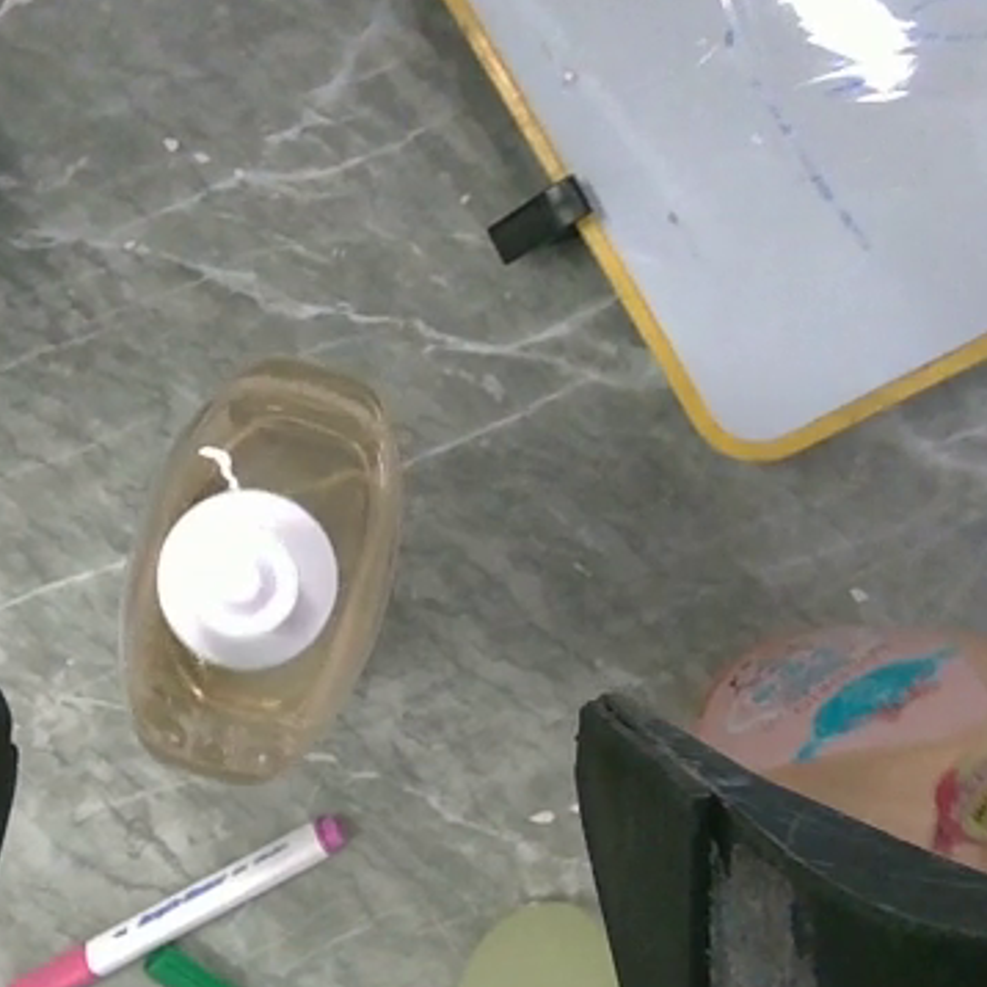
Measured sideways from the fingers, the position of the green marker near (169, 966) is 51mm to the left.
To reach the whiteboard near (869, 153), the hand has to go right.
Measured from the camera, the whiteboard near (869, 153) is 292mm away.
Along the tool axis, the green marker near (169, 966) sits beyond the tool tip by 45mm.
